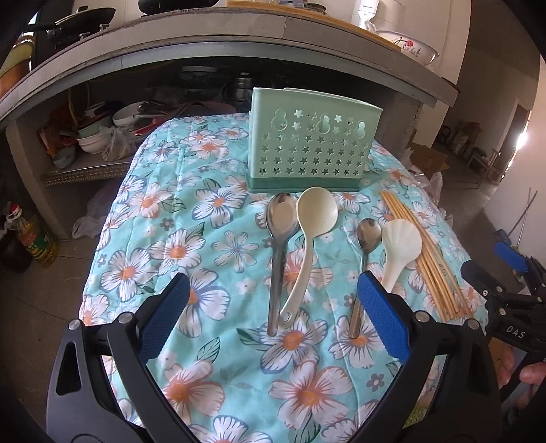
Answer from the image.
**Question:** distance the green utensil holder at pixel (309, 146) and the spot at pixel (189, 229)
Write numbers in words.
**Answer:** seven inches

**Question:** Quick sanity check: the green utensil holder at pixel (309, 146) more than 16 inches out from the camera? Return a boolean.
**Answer:** false

**Question:** Estimate the camera's range to the large metal spoon at pixel (278, 252). Write numbers in words.
**Answer:** nine inches

**Question:** From the camera's point of view, is the spot at pixel (342, 174) or the tabletop at pixel (163, 245) farther away?
**Answer:** the spot at pixel (342, 174)

**Question:** Depth to the small metal spoon at pixel (363, 258), please. Write numbers in words.
**Answer:** nine inches

**Question:** between the spot at pixel (281, 230) and the spot at pixel (444, 127) which is further from camera
**Answer:** the spot at pixel (444, 127)

**Question:** the spot at pixel (218, 233) further than 6 inches from cam
Return a boolean.
**Answer:** true

